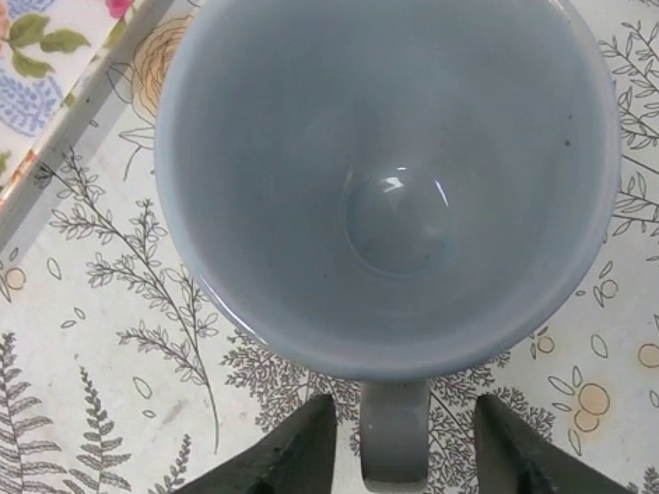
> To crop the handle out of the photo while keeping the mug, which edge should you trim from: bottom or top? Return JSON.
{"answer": "bottom"}
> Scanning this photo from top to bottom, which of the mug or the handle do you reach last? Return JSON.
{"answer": "the handle"}
